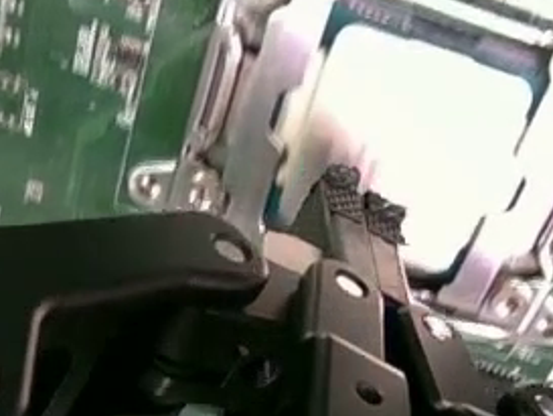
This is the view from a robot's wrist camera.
Question: Can you tell if the surface at (211, 67) is more than 30 centimetres away from the camera? Reply YES or NO.
Answer: NO

Question: Which of the surface at (71, 256) and the surface at (246, 212) is at the greater distance from the camera? Tell me briefly.
Answer: It's the surface at (246, 212).

Question: Give me the direct distance from the surface at (430, 354) to the surface at (71, 256). (in cm) Tell me briefly.
Answer: My estimate is 5.3 centimetres.

Question: i need the depth for the surface at (527, 96)
(in cm) Tell me briefly.
Answer: Depth: 15.1 centimetres.

Question: Is distance camera to the surface at (150, 114) smaller than 30 centimetres? Reply YES or NO.
Answer: YES

